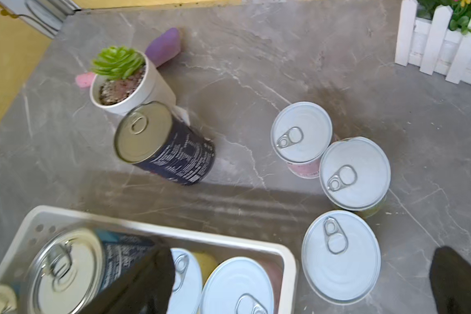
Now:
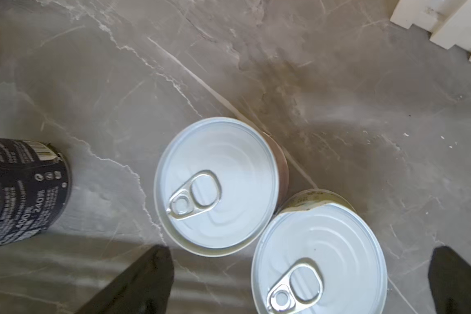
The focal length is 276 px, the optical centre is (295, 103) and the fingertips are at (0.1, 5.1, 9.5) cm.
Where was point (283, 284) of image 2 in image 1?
[335, 177]
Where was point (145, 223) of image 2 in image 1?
[254, 176]
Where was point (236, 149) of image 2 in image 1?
[311, 116]
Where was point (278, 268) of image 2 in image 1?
[333, 170]
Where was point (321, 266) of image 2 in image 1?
[355, 168]
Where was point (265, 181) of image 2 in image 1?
[325, 130]
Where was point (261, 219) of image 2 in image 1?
[323, 147]
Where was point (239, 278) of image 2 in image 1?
[308, 206]
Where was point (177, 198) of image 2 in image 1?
[281, 140]
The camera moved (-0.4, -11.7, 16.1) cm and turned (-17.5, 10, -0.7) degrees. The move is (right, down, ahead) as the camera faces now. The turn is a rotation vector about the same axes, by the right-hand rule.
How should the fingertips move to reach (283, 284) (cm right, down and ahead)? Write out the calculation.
In image 1: (335, 177)
Lens distortion: small
Corrected for the turn = (335, 177) rotated by (17.5, -10, 0.7) degrees = (285, 91)
Shift in y = 91 − 284 = -193 px
Pixels from centre = 91 − 103 = -12 px
Depth = (focal length × move down − pixels from centre × move ahead) / shift = (276 × (-11.7) − (-12) × 16.1) / (-193) = (-3229.2 − (-193.2)) / (-193) = -3036 / (-193) = 15.7 cm
Right of the camera ≈ -0.7 cm
Down from the camera ≈ 9.6 cm
From the fingertips = (right, down, depth) − fingertips = (-0.7, 9.6, 15.7) − (0.1, 5.1, 9.5) = (-0.8, 4.5, 6.2) cm
Would closing now pinch that exact spot? no
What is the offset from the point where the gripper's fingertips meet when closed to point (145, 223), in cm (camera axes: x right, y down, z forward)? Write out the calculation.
In image 1: (254, 176)
Lens distortion: small
Corrected for the turn = (254, 176) rotated by (17.5, -10, 0.7) degrees = (204, 90)
Shift in y = 90 − 223 = -133 px
Pixels from centre = 90 − 103 = -13 px
Depth = (focal length × move down − pixels from centre × move ahead) / shift = (276 × (-11.7) − (-13) × 16.1) / (-133) = (-3229.2 − (-209.3)) / (-133) = -3019.9 / (-133) = 22.7 cm
Right of the camera ≈ -12.4 cm
Down from the camera ≈ 9.2 cm
From the fingertips = (right, down, depth) − fingertips = (-12.4, 9.2, 22.7) − (0.1, 5.1, 9.5) = (-12.5, 4.1, 13.2) cm
Would closing now pinch that exact spot? no
